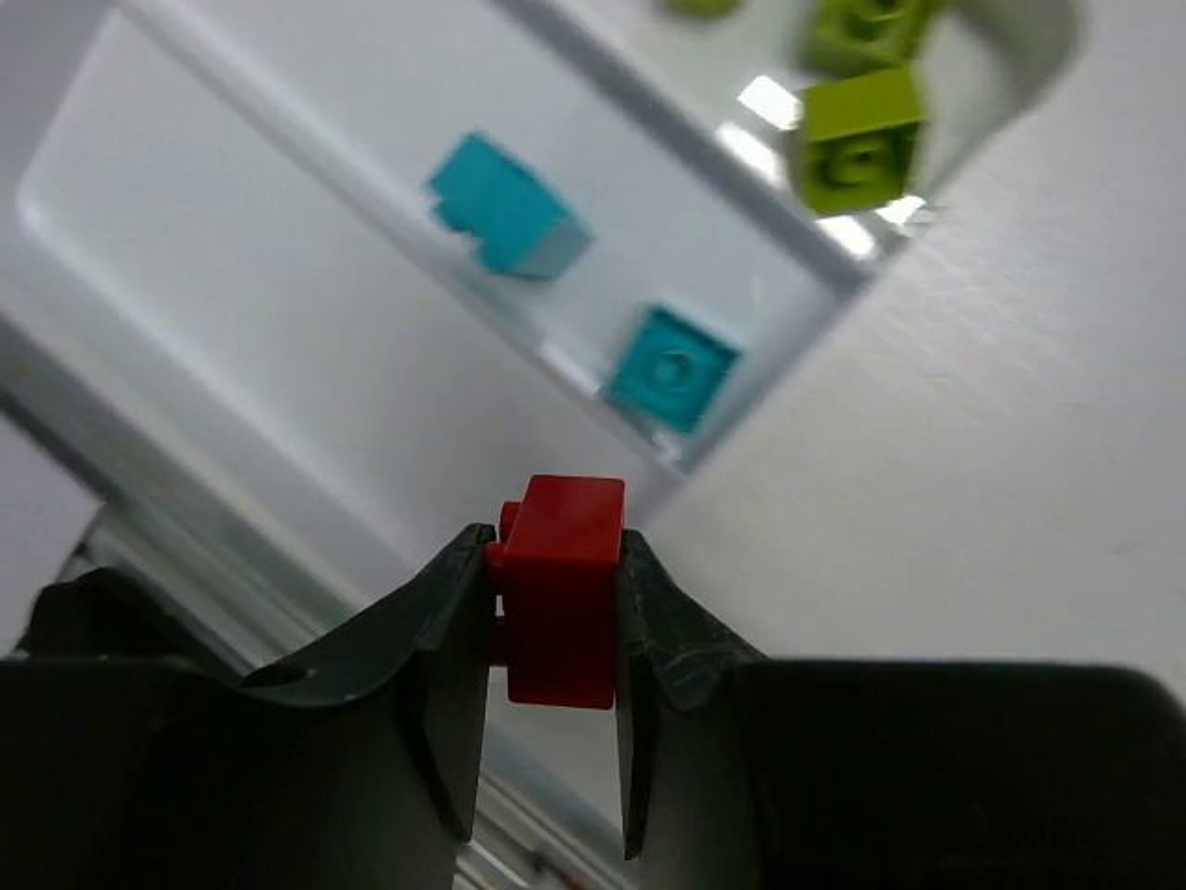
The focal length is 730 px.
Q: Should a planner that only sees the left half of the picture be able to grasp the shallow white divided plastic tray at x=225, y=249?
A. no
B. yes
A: B.
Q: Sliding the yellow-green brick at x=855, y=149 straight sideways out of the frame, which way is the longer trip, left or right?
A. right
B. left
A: B.
